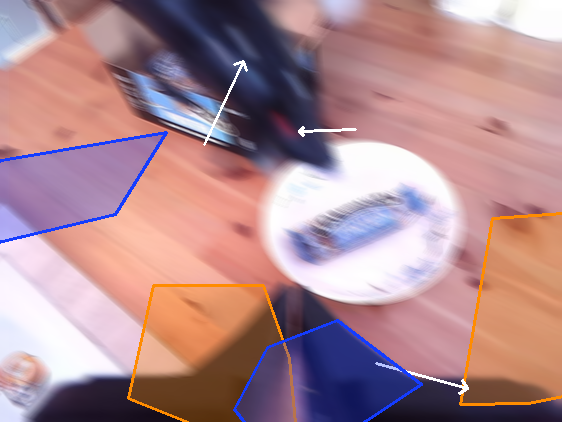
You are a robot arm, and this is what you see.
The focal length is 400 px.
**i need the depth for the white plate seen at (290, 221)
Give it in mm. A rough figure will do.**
I'd estimate 433mm.

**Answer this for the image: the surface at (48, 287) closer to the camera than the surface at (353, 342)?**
Nope

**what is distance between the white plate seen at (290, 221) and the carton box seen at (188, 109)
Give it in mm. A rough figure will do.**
~187mm

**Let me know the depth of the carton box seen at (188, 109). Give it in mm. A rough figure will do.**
I'd estimate 480mm.

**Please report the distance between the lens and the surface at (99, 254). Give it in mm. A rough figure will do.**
Roughly 458mm from the viewpoint.

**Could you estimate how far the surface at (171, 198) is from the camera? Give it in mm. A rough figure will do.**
The surface at (171, 198) sits about 491mm away.

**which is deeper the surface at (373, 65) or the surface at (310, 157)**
Farther: the surface at (373, 65)

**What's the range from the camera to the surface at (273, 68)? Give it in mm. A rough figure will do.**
244mm.

